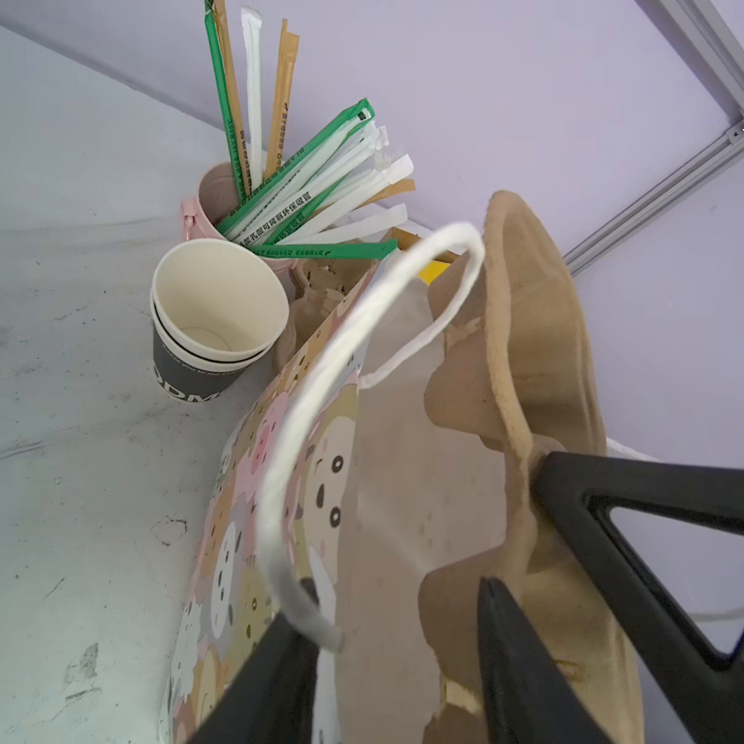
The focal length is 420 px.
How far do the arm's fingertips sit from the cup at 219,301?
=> around 12.1 inches
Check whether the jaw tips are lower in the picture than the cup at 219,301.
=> yes
